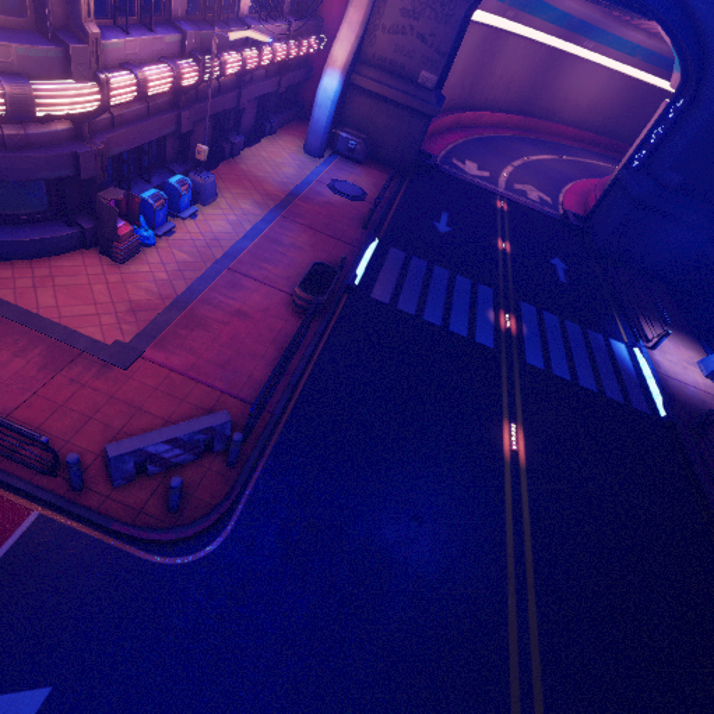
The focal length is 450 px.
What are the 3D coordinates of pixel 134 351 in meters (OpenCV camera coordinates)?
(-5.68, -0.14, 11.07)

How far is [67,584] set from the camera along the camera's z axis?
24.2 feet

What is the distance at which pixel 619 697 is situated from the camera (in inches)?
366

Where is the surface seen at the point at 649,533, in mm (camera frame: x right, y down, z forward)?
(8006, 4855, 12868)

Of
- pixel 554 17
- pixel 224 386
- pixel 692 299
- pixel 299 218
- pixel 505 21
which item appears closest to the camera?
pixel 224 386

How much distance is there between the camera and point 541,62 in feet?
152

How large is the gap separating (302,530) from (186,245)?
10515 mm

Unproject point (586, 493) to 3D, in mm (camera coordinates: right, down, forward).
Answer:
(6466, 3891, 13145)

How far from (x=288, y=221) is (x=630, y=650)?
17200 mm

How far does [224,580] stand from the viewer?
8274 mm

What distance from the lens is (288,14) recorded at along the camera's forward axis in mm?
22046

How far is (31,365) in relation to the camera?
985 cm

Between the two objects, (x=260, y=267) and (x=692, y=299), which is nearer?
(x=260, y=267)

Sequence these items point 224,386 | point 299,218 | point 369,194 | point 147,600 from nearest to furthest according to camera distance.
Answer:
1. point 147,600
2. point 224,386
3. point 299,218
4. point 369,194

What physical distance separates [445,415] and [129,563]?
29.5 ft

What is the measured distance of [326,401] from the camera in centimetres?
1234

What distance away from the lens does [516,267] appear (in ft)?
75.9

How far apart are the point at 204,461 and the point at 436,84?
80.1ft

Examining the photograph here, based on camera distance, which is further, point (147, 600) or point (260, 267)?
point (260, 267)

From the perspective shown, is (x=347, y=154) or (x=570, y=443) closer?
(x=570, y=443)

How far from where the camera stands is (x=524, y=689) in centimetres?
878

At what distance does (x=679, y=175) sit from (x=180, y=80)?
25.6 metres

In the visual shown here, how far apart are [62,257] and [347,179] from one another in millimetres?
15452
